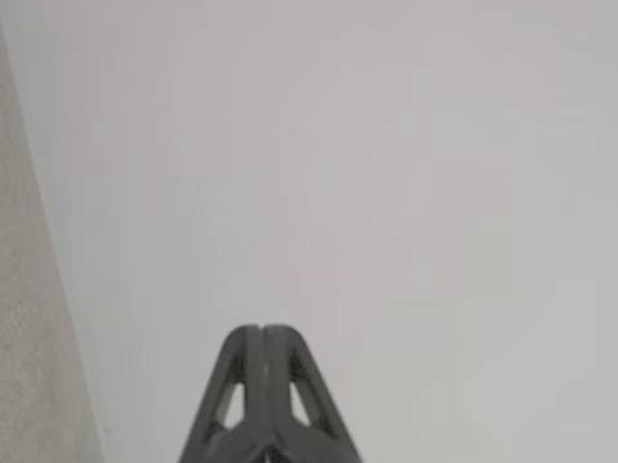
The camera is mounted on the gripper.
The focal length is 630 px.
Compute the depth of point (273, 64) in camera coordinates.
The depth is 539 mm.
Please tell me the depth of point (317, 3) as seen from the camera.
Depth: 514 mm.
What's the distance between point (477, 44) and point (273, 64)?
About 169 mm, straight-line.
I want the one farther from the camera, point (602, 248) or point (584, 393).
Probably point (584, 393).
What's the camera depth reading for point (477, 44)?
The depth is 530 mm.
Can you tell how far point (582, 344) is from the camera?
Roughly 699 mm.
